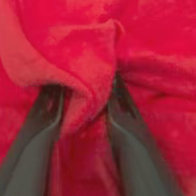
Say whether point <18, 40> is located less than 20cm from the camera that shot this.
yes
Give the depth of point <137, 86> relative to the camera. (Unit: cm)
11.1cm.
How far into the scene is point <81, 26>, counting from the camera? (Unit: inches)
It's 4.2in away.
